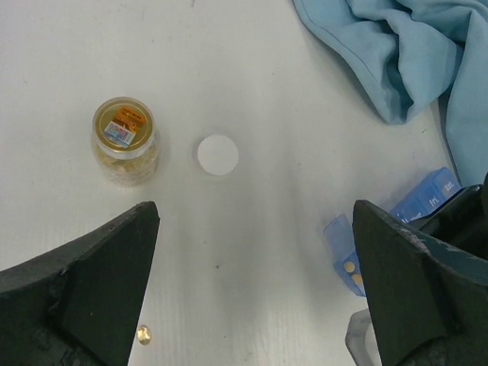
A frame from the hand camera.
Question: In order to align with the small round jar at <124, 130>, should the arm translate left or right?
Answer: left

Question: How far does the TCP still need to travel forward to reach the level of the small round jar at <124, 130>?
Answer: 3.5 inches

